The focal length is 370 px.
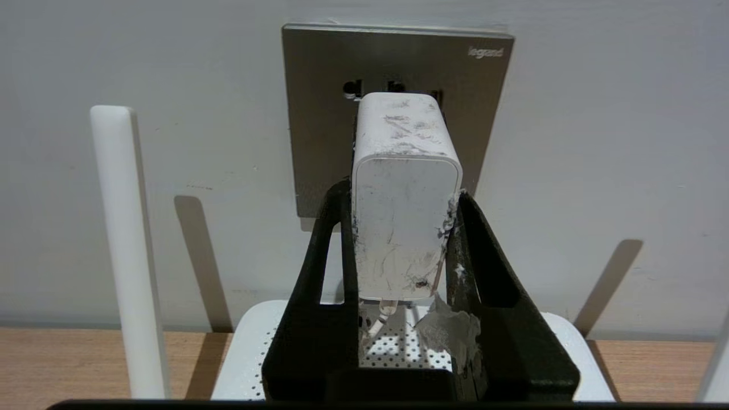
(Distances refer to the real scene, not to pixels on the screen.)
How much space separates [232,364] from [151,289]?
80 mm

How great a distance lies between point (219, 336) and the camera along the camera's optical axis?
248 mm

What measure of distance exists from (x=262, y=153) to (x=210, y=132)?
26 mm

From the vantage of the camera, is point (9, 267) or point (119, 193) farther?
point (9, 267)

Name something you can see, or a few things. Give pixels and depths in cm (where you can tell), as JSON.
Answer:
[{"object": "wall socket", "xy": [319, 113], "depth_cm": 15.6}, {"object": "adapter", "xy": [406, 194]}]

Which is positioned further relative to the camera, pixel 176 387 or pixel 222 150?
pixel 176 387

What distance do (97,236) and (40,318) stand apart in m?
0.101

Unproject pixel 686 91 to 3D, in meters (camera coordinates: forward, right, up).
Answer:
(0.165, 0.148, 0.054)

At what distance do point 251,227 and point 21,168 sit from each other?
118mm

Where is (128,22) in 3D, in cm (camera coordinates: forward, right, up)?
(14.8, -9.5, 7.6)

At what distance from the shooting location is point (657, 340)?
268 millimetres

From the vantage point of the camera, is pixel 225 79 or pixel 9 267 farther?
pixel 9 267

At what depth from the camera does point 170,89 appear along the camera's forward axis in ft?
0.536

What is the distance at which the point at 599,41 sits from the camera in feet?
0.497

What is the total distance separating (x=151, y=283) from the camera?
143 mm

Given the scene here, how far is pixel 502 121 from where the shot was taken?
0.170 m

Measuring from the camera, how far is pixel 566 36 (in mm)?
150

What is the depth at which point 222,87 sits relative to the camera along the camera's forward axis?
0.163 meters
